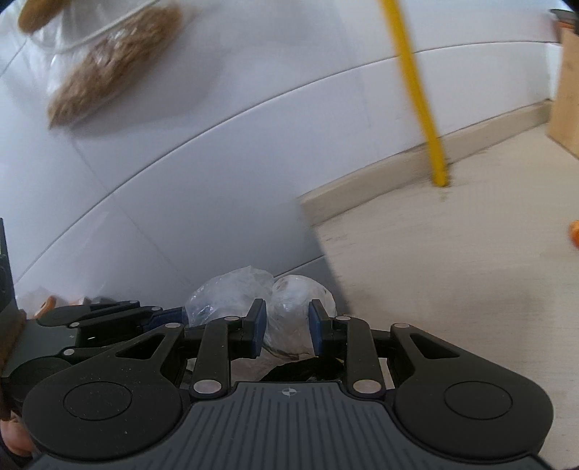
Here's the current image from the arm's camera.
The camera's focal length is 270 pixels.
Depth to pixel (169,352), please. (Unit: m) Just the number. 0.072
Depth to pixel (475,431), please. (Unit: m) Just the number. 0.038
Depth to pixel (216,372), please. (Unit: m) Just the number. 0.063
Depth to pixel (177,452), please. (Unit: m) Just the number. 0.035
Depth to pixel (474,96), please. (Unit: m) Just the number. 0.285
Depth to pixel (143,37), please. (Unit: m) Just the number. 0.158
